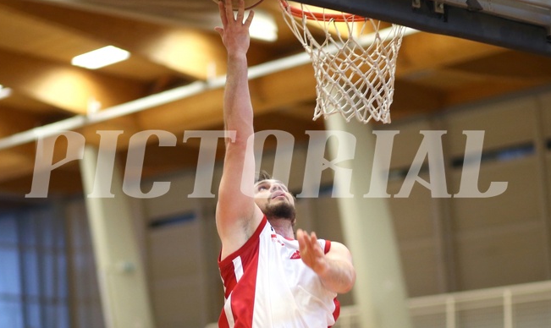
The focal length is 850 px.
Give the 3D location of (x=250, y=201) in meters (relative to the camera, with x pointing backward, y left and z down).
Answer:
(-4.35, 0.13, 0.19)

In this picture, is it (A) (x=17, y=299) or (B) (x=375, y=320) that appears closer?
(B) (x=375, y=320)

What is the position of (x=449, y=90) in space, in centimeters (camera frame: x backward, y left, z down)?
(-1865, -384, -161)

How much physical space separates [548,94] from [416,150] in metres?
3.08

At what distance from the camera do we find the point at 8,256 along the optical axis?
2311cm

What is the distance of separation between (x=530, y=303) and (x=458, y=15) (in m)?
12.1

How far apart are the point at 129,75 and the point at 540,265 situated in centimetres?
906

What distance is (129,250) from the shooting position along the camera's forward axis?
16.1 metres

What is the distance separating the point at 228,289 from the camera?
14.5ft

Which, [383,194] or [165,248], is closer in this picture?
[383,194]

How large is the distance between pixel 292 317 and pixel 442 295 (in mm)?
14757

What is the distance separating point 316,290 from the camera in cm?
423

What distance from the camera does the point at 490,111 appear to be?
1826 cm

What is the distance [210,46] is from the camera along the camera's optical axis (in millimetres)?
13680

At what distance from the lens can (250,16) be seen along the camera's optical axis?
4.61 meters

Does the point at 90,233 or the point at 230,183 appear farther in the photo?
the point at 90,233

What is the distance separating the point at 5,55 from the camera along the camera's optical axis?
44.5ft

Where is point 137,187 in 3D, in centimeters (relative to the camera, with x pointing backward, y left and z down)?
(-2205, 360, 61)

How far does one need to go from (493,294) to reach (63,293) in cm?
1274

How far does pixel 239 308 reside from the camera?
4281 mm

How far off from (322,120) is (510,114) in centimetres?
404

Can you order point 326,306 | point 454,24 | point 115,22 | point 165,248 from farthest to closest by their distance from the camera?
1. point 165,248
2. point 115,22
3. point 454,24
4. point 326,306

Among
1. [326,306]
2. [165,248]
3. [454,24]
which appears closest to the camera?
[326,306]
